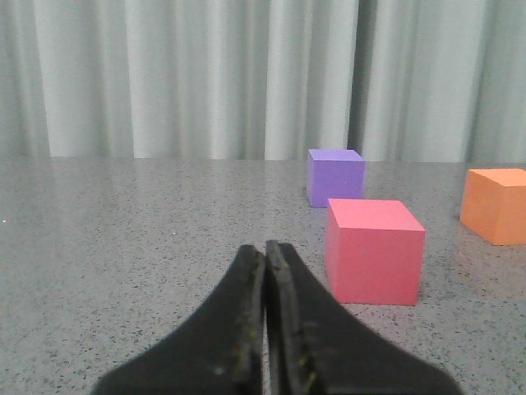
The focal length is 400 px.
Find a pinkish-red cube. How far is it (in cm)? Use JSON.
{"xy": [375, 238], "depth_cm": 28.2}
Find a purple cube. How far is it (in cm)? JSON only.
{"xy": [337, 170], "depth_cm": 47.4}
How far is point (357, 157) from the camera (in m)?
0.485
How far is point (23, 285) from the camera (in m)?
0.313
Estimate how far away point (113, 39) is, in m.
0.671
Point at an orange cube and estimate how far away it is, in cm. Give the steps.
Position in the image: (494, 203)
Endpoints: (493, 169), (493, 243)
Apparent span = 243 − 169 = 74 px
Actual span ≈ 8.0 cm
Distance from the camera = focal length × actual span / apparent span = 400 × 8.0 / 74 = 43.2 cm
